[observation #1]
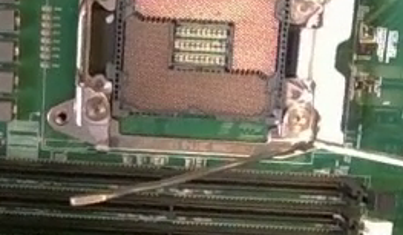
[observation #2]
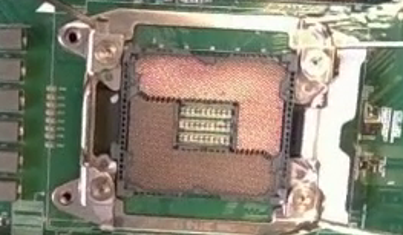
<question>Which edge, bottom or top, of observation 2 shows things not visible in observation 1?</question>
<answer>Top.</answer>
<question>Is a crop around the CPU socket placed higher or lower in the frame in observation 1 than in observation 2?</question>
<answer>Higher.</answer>
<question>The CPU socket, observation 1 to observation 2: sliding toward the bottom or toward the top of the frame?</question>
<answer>Toward the bottom.</answer>
